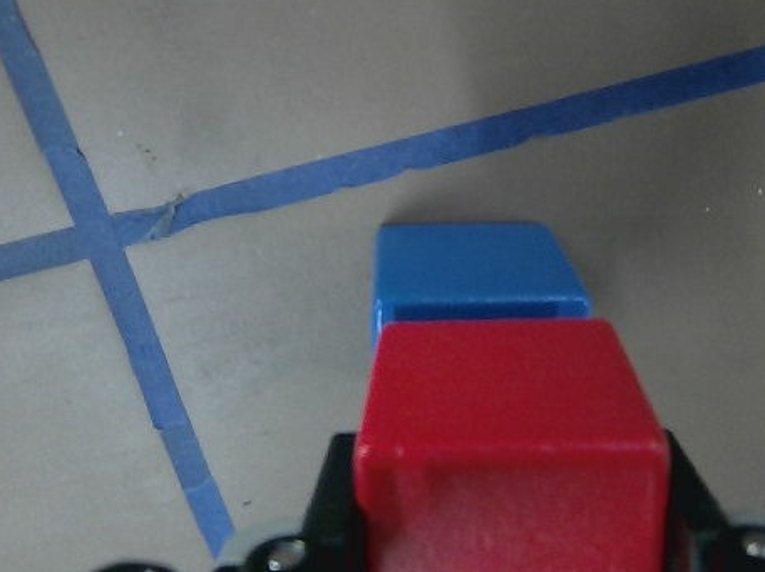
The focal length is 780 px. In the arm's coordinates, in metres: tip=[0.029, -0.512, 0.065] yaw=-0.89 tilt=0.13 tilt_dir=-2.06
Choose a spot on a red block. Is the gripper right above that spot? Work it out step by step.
Red block: at (511, 469)
Going straight down, the gripper lands at: (499, 472)
Error right in the picture ≈ -0.002 m
Error up in the picture ≈ 0.023 m
Picture right, in the arm's axes = (cos(yaw), sin(yaw)) = (cos(-0.89), sin(-0.89)) = (0.629, -0.777)
Picture up, in the arm's axes = (-sin(yaw), cos(yaw)) = (0.777, 0.629)
Move = error right × picture right + error up × picture up = -0.002 × (0.629, -0.777) + 0.023 × (0.777, 0.629) = (0.017, 0.016) m
Goal = tip + move = (0.029, -0.512) + (0.017, 0.016) = (0.046, -0.496) m
Length of the move = √(0.017² + 0.016²) = 0.023 m
Lined up (within 0.02 m)? 0.023 ≥ 0.02, so no
